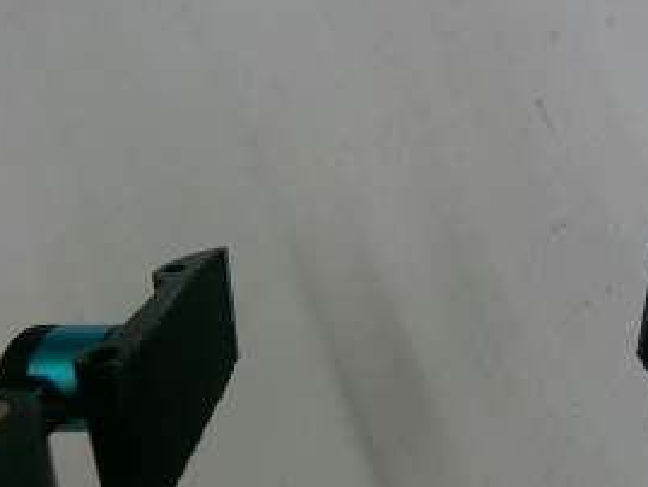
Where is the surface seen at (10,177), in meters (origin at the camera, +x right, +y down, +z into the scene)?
(-0.109, -0.023, 0.197)

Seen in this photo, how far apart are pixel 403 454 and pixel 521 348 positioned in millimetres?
51

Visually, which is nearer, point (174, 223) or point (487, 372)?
point (487, 372)

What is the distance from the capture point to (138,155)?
0.19 metres

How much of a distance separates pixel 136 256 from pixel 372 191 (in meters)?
0.08

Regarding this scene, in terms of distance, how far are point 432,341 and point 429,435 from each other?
30 mm

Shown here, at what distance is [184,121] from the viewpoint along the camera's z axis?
0.19 metres

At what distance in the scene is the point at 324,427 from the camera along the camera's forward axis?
0.17 m

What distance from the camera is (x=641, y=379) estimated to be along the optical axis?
16.0 cm

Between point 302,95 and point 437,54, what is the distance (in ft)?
0.17

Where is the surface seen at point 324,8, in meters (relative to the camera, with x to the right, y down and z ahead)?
(0.000, -0.087, 0.194)

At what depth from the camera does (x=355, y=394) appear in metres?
0.17

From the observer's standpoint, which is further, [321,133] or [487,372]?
[321,133]

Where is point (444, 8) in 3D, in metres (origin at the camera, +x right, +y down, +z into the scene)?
(0.045, -0.087, 0.189)

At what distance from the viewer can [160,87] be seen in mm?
196

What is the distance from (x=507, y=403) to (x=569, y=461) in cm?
2.6

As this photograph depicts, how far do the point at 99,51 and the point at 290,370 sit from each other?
0.14 m

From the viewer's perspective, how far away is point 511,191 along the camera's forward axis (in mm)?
175

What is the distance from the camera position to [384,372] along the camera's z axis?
17.0cm

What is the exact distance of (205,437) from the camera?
0.17m
